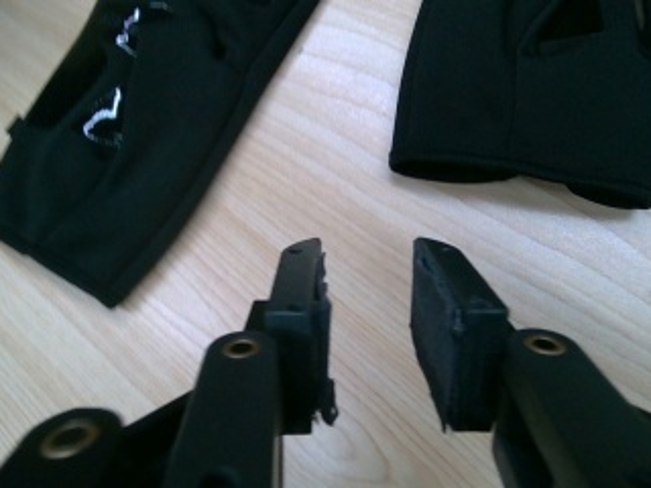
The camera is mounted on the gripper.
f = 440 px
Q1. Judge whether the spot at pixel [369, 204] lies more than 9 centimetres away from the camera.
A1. yes

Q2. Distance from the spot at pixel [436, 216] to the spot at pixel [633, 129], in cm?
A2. 7.1

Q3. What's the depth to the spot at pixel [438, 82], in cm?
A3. 16.4

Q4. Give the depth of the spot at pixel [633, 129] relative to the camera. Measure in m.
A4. 0.147

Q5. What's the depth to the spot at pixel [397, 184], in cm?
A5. 17.3

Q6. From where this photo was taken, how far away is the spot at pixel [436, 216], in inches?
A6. 6.6

